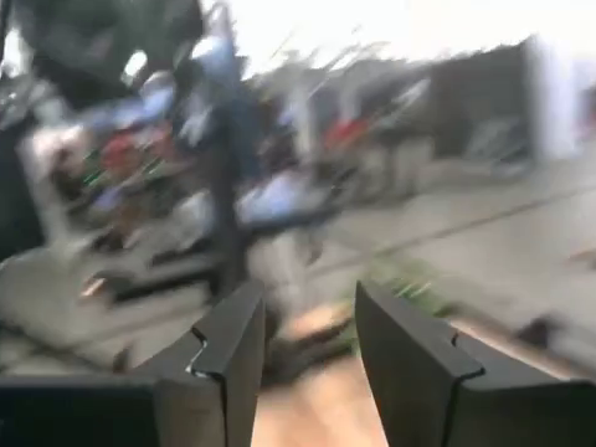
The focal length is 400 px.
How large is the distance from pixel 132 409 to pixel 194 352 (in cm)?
3.1

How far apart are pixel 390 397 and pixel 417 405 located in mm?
12

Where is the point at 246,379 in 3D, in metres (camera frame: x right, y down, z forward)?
(-0.010, 0.030, 0.076)

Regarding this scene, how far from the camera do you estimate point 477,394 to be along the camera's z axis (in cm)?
5.6

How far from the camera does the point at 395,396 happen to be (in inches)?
3.19

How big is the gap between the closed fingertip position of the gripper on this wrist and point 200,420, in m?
0.065

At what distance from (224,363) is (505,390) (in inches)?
1.52

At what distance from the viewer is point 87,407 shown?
0.113 feet

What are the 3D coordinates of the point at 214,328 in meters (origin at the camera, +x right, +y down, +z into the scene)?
(-0.016, 0.020, 0.075)

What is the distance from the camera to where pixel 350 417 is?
21.02 inches

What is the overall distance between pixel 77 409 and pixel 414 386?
57 mm

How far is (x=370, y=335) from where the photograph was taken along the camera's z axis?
0.094m

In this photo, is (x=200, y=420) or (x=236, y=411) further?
(x=236, y=411)

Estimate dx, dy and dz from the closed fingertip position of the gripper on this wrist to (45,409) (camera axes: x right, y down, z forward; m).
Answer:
(-0.026, -0.002, -0.075)

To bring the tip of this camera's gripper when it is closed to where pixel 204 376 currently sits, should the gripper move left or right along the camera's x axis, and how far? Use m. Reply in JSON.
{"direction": "left", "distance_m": 0.017}

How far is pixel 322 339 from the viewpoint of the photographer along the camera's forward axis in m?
0.674

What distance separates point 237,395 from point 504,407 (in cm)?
4.0

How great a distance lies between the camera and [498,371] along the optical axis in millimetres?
62

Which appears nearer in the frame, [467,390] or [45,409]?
[45,409]

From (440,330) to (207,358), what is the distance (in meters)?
0.043

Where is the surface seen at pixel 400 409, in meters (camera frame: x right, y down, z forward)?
(0.020, 0.036, 0.079)

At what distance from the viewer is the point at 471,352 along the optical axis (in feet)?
0.224

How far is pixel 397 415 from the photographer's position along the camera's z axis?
0.080m
